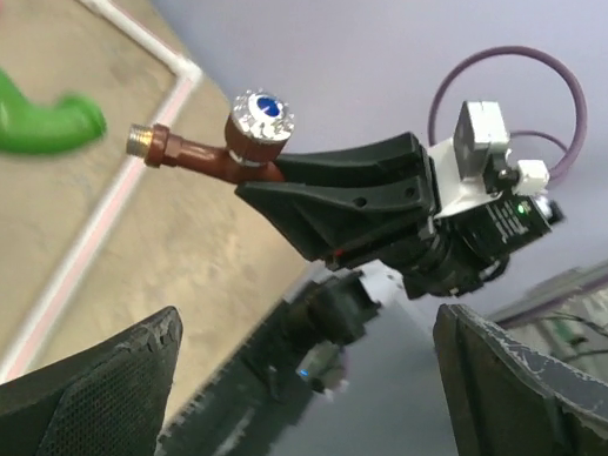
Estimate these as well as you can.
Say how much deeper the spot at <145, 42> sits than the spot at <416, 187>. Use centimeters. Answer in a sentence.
That's about 50.3 centimeters.
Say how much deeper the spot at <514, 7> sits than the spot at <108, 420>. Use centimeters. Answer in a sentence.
That's about 58.6 centimeters.
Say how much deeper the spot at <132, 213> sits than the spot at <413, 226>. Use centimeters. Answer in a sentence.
That's about 32.1 centimeters.
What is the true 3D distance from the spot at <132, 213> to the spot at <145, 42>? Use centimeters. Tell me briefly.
About 32.1 centimeters, straight-line.
